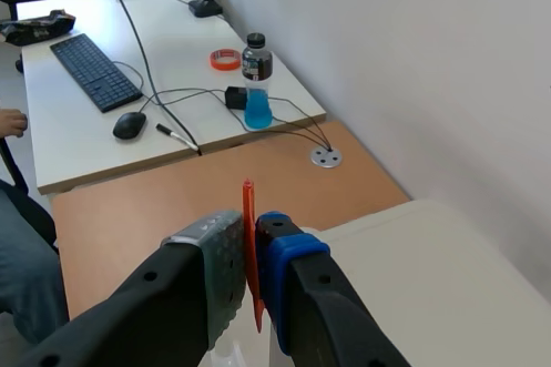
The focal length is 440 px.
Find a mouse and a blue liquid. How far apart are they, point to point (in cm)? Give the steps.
Mouse: at (129, 125), depth ≈ 103.7 cm
Blue liquid: at (257, 114), depth ≈ 107.4 cm
Difference in the image plane ≈ 30.8 cm
Depth difference = 107.4 - 103.7 = 3.7 cm
Straight-line distance = sqrt(difference in the image plane^2 + depth difference^2) = sqrt(30.8^2 + 3.7^2) = 31.0 cm
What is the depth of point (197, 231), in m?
0.11
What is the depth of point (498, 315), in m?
0.51
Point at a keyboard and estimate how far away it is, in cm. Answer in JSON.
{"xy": [110, 89], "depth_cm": 115.3}
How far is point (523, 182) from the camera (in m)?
0.66
